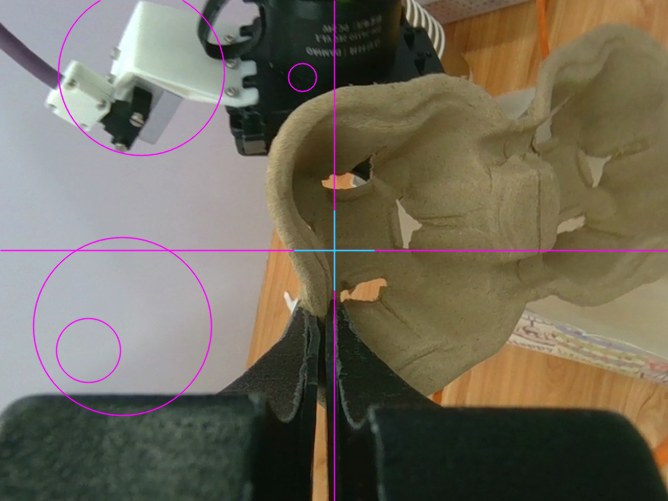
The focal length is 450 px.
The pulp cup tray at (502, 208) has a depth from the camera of 15 cm.
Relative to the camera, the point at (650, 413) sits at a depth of 40 cm.
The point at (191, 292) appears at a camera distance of 76 cm.
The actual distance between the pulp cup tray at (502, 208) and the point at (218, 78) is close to 13 cm.
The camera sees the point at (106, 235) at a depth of 66 cm.
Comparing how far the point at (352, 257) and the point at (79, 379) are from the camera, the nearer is the point at (352, 257).
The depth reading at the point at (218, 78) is 20 cm.
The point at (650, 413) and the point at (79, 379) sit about 71 cm from each other.
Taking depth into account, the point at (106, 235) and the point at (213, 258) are 18 cm apart.
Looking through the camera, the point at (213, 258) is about 78 cm away.
